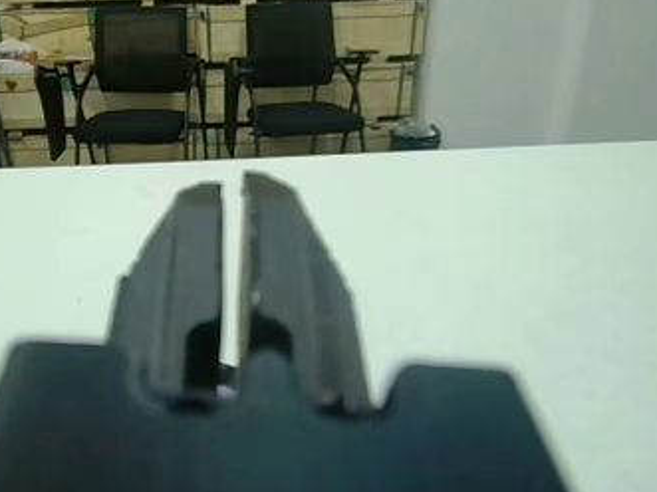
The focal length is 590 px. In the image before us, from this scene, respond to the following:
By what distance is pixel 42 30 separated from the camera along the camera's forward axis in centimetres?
226.3

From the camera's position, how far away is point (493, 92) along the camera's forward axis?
2.657 metres

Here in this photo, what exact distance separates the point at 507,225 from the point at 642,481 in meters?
0.279

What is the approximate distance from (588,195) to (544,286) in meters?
0.211

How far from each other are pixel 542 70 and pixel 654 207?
2250mm

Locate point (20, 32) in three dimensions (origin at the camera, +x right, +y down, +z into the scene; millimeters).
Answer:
(-1262, -888, 2248)

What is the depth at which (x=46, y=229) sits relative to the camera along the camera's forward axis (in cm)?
48.1

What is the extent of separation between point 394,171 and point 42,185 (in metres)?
0.380

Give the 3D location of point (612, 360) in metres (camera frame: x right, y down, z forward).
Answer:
(0.147, 0.060, 0.339)

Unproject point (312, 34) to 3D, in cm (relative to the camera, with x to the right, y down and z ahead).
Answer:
(-6.6, -85.8, 240.1)

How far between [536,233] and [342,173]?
0.215m

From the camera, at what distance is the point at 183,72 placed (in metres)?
2.331

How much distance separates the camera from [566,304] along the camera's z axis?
0.394 meters

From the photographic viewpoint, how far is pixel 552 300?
0.397 meters

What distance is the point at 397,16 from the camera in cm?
263.1

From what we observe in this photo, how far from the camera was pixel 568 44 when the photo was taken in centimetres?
257.2

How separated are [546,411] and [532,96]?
2577mm

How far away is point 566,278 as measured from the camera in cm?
42.6
